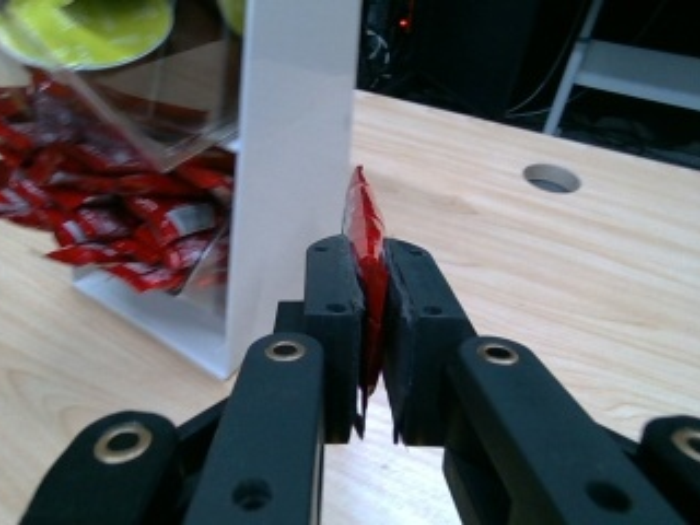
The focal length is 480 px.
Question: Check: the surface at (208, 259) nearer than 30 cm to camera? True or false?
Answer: true

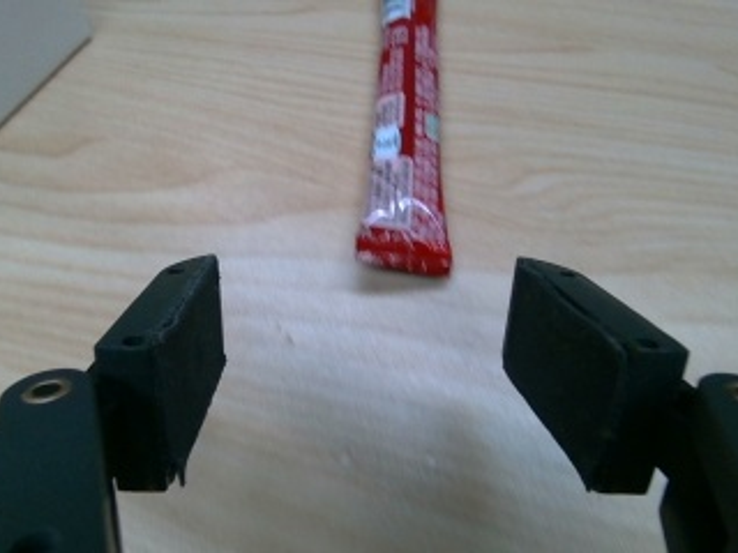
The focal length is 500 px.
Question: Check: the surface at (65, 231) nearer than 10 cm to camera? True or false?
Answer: false

